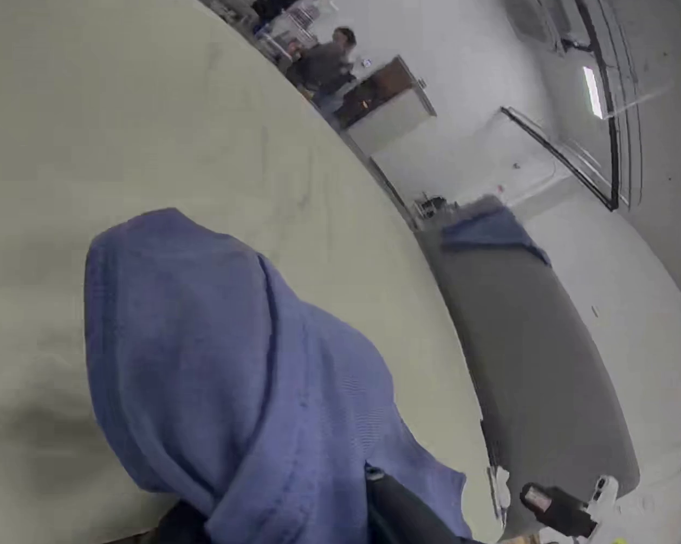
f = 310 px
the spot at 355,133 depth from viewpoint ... 698.0 cm
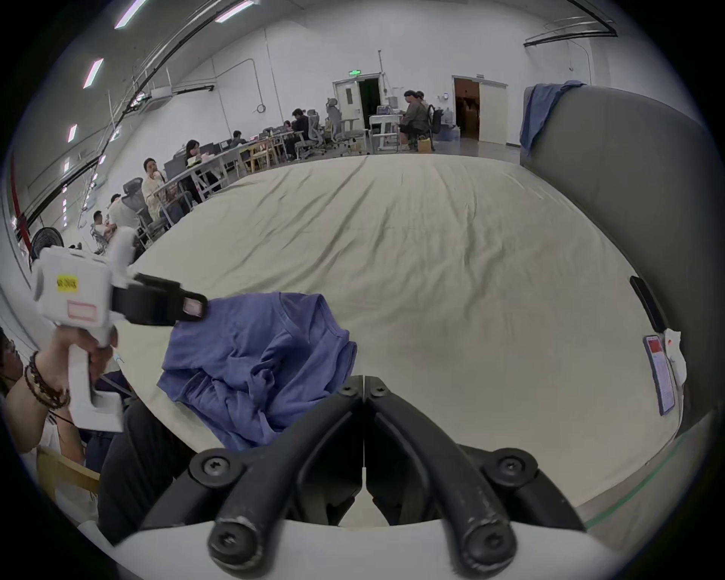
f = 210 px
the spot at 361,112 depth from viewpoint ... 505.4 cm
